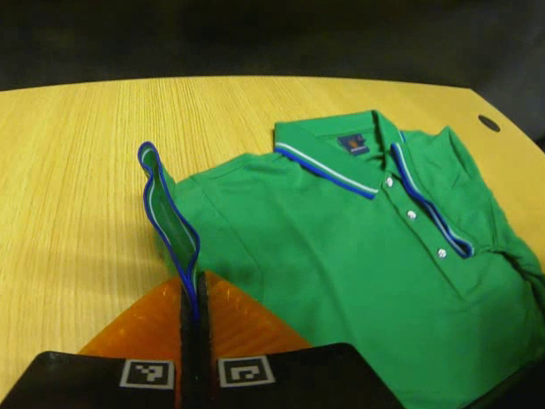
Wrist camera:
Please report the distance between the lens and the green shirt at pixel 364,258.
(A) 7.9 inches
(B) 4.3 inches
A

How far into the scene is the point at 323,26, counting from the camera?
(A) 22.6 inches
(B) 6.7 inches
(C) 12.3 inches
C

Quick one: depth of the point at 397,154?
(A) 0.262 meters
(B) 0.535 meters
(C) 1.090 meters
A

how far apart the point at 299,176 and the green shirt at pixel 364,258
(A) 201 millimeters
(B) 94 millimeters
B

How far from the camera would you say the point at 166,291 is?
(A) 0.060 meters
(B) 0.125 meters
B

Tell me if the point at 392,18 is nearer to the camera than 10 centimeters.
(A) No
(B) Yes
A

